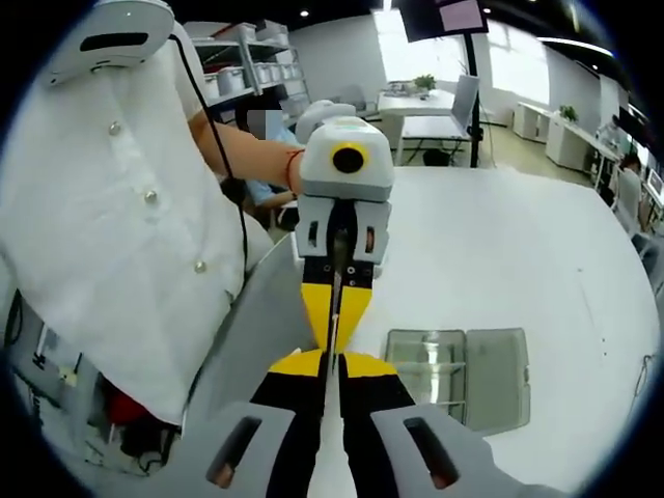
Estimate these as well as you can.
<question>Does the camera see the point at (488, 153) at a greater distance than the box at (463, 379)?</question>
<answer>yes</answer>
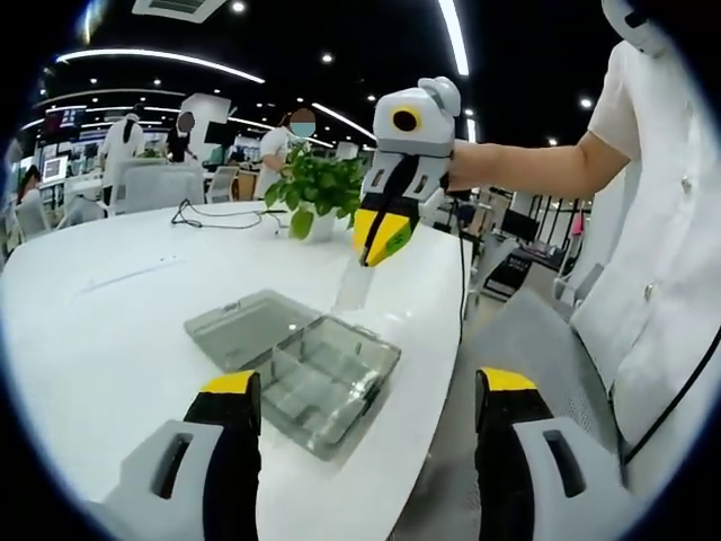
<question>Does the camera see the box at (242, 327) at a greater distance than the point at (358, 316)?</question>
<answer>no</answer>
